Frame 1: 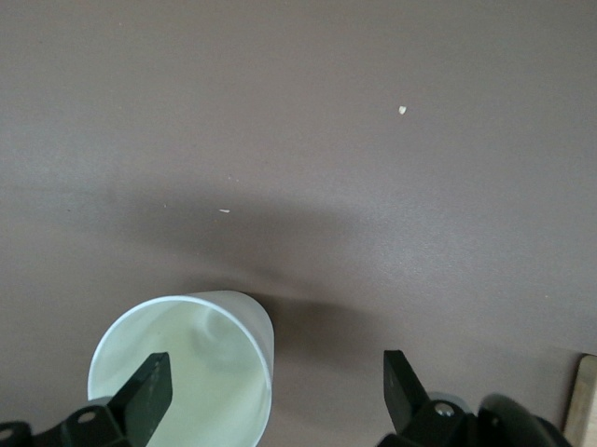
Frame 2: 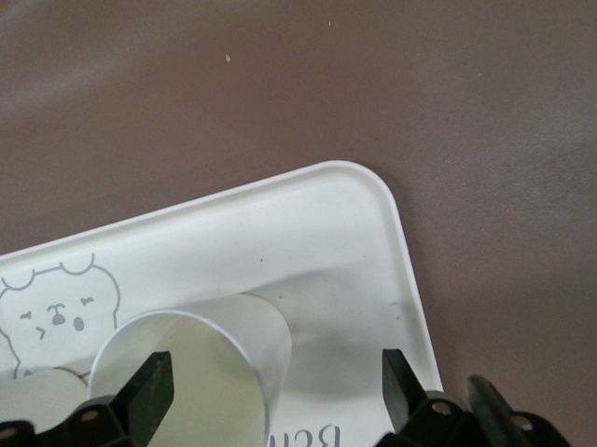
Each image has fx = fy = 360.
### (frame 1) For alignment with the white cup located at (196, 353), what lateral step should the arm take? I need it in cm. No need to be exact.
Left: 5cm

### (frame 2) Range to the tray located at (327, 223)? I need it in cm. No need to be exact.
21cm

